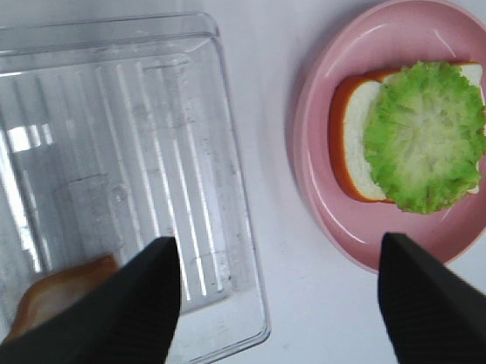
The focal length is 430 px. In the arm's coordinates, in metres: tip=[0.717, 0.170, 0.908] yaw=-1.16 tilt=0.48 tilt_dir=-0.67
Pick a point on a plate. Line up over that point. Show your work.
Plate: at (408, 30)
Spot straight below the gripper: (158, 164)
Error right in the image ~ 0.188 m
Error up in the image ~ 0.095 m
Image right, in the arm's axes = (cos(yaw), sin(yaw)) = (cos(-1.16), sin(-1.16)) = (0.399, -0.917)
Image up, in the arm's axes = (-sin(yaw), cos(yaw)) = (0.917, 0.399)
Move = error right * image right + error up * image up = 0.188 * (0.399, -0.917) + 0.095 * (0.917, 0.399) = (0.162, -0.134) m
New position = tip + move = (0.717, 0.170) + (0.162, -0.134) = (0.879, 0.036) m
Distance to move = sqrt(0.162**2 + (-0.134)**2) = 0.210 m
Lined up to begin with (within 0.02 m)? 0.210 >= 0.02, so no
